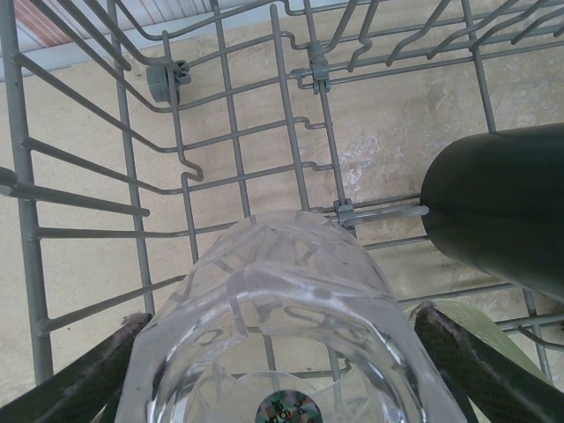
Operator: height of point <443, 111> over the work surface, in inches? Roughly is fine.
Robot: approx. 0 inches
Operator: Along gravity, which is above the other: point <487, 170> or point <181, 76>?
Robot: point <487, 170>
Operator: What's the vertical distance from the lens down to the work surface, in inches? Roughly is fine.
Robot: approx. 10 inches
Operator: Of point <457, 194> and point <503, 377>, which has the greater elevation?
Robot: point <503, 377>
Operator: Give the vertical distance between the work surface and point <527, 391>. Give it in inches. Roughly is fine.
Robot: approx. 8 inches
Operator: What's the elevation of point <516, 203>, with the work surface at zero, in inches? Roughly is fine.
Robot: approx. 5 inches
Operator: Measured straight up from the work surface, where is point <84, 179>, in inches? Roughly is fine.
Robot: approx. 0 inches
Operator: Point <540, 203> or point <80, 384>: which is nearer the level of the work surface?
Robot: point <540, 203>
